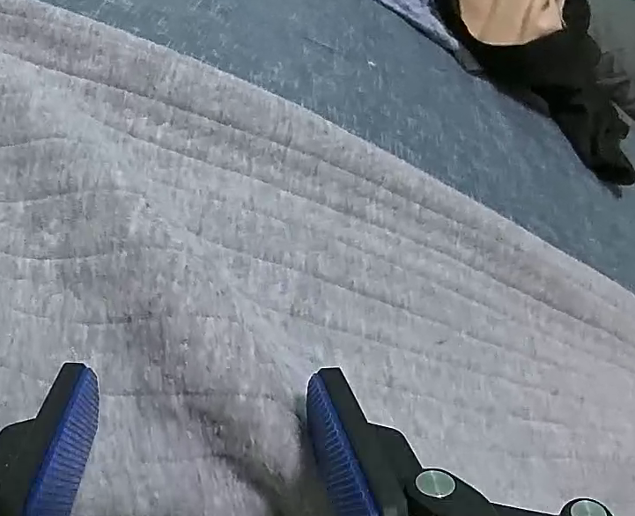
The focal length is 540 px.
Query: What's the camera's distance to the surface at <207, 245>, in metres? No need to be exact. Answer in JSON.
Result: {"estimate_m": 0.18}
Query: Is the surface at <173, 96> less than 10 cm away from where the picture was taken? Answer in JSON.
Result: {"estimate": false}
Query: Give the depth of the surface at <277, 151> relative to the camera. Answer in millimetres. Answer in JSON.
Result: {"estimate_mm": 216}
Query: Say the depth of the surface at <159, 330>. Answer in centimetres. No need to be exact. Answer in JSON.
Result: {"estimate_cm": 13}
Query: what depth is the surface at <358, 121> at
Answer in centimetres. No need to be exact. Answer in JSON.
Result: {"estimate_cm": 33}
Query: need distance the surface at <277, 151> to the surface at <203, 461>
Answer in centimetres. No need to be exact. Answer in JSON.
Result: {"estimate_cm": 13}
